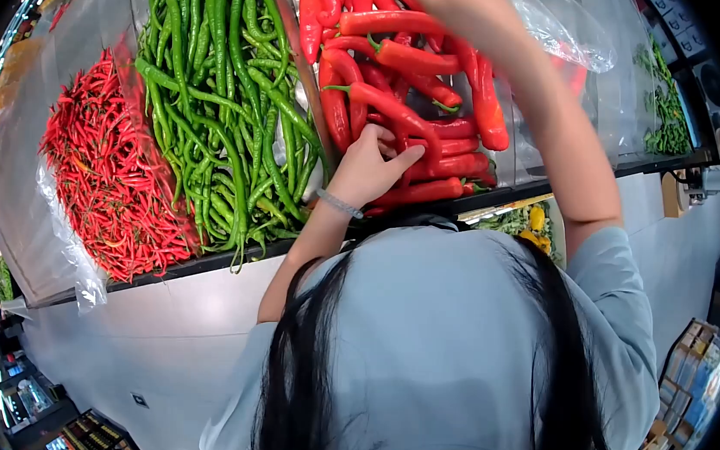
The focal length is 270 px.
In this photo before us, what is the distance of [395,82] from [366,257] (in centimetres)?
28.2

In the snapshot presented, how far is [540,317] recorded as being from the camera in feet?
0.480

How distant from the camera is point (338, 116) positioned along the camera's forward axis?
0.373 metres

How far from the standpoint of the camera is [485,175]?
43.1 centimetres

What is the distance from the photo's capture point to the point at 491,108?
12.94 inches

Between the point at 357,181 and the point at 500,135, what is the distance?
0.229 m

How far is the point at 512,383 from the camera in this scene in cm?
12.5

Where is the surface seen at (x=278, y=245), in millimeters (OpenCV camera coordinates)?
(-138, 34, 433)

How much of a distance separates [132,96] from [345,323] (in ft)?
1.719

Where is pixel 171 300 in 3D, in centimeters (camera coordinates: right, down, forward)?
(-132.9, 52.1, 147.7)

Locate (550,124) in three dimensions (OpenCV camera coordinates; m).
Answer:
(0.165, -0.089, 0.174)

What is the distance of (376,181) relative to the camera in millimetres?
299

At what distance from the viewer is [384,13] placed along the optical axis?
270mm

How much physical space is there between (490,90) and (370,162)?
0.219 meters

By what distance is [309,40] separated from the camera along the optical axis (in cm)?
30.6

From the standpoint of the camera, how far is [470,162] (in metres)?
0.389
